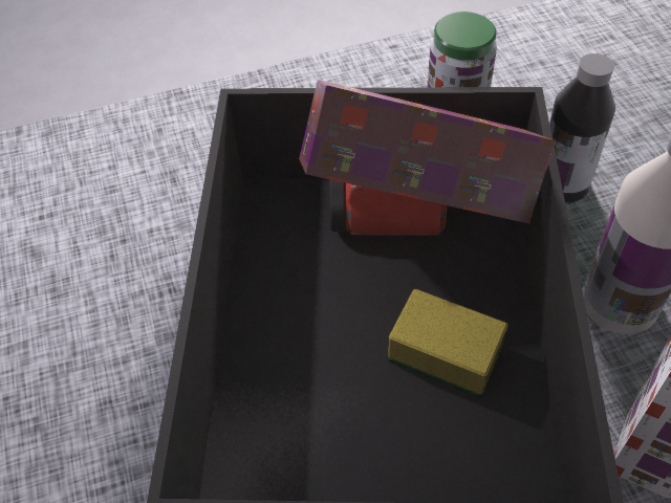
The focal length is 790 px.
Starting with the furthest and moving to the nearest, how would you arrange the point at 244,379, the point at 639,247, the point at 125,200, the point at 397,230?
1. the point at 125,200
2. the point at 397,230
3. the point at 244,379
4. the point at 639,247

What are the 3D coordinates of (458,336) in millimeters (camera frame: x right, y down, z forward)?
(103, 71, 655)

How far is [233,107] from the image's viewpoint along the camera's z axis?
2.457 ft

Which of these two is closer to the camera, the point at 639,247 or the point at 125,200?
the point at 639,247

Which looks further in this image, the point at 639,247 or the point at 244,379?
the point at 244,379

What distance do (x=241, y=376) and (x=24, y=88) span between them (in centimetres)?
150.9

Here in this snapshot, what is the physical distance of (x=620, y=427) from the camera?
2.127 ft

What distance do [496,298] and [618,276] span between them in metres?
0.12

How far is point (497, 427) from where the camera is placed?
2.128ft

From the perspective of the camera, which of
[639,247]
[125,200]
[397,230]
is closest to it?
[639,247]

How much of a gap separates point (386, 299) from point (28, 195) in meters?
0.40

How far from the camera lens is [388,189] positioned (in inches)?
25.19

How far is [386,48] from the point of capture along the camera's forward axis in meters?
0.96

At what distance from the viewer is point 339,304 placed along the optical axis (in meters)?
0.73

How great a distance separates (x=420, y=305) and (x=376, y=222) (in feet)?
0.33

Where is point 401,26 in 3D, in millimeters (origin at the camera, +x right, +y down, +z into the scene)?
(169, -581, 2030)

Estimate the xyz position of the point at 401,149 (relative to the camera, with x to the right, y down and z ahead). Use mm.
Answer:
(53, -82, 632)

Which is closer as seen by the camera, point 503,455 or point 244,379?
point 503,455

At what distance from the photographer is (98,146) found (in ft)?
2.85

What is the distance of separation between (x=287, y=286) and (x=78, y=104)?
4.395 ft

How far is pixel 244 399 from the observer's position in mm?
671

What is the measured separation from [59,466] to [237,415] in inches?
5.90

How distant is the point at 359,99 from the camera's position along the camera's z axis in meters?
0.62
